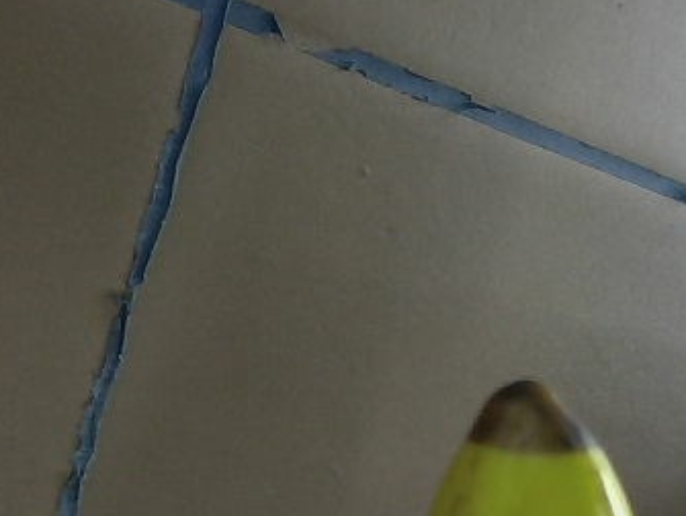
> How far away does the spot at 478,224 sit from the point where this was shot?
Roughly 0.427 m from the viewpoint.
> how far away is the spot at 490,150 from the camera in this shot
The camera is 0.423 m from the spot at 490,150.
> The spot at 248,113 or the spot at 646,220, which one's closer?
Closer: the spot at 248,113
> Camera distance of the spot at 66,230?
It's about 0.329 m away.
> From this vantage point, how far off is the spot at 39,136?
About 0.318 m from the camera.
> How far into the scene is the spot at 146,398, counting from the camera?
The spot at 146,398 sits about 0.356 m away.
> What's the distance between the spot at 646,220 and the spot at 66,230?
Roughly 0.297 m in a straight line.
